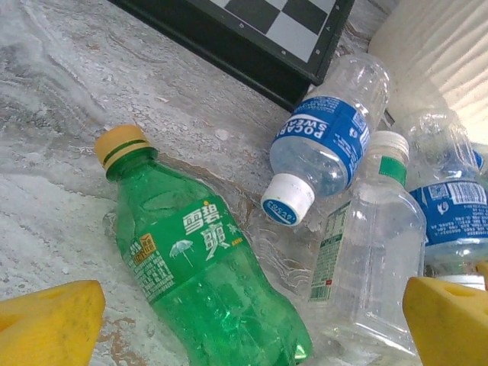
From the camera's view, if the gripper moved a little rightward, would the space between it and the blue-capped bottle at <317, 150> get larger or smaller? Smaller.
When handing tools across in bottom-to-top image order, which of the green bottle at <187, 253> or the Pocari Sweat bottle at <443, 183> passes over first? The green bottle.
Would pushing the blue-capped bottle at <317, 150> to the right, as seen from the camera, move it toward the green bottle at <187, 253>? No.
If air were blown at the Pocari Sweat bottle at <443, 183> from the photo's middle outward, which way would the Pocari Sweat bottle at <443, 183> be pushed, right or left? Right.
Which way should the Pocari Sweat bottle at <443, 183> be pushed to move it toward the middle of the photo, right or left? Left.
If the lens is focused on the Pocari Sweat bottle at <443, 183>, should I tell the photographer to turn the focus farther or nearer to sharpen the green bottle at <187, 253>? Nearer.
